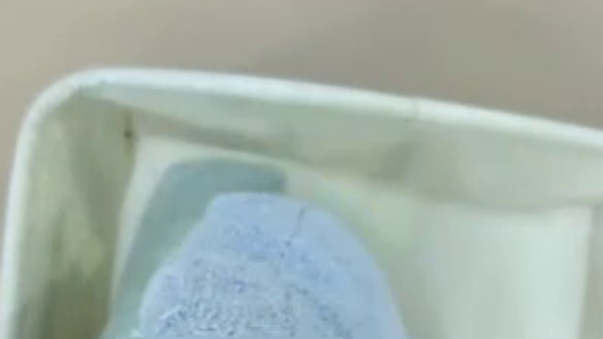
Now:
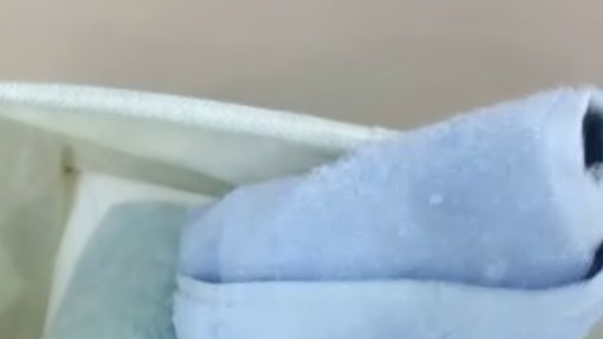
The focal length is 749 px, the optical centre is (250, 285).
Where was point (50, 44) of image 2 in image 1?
[100, 21]
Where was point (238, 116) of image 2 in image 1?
[307, 92]
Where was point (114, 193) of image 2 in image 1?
[170, 154]
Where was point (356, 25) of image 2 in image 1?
out of view
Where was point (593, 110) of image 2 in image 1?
moved
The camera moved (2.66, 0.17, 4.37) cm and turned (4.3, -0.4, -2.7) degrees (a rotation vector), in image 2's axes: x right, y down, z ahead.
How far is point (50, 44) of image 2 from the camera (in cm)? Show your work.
Same point in image 1: (100, 21)
Lens distortion: too large to triangulate
Depth ≈ 34.9 cm
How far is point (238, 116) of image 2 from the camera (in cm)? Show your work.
Same point in image 1: (307, 92)
Lens distortion: small
With the camera's turn undone = (307, 92) rotated by (-4.3, 0.4, 2.7) degrees = (319, 154)
Disparity in x = 319 - 238 = 81 px
Pixels from centre = 319 - 250 = 69 px
Depth = (focal length * move right - pixels from centre * move ahead) / disparity = (749 * 2.66 - 69 * 4.37) / 81 = (1992.34 - 301.53) / 81 = 1690.81 / 81 = 20.9 cm
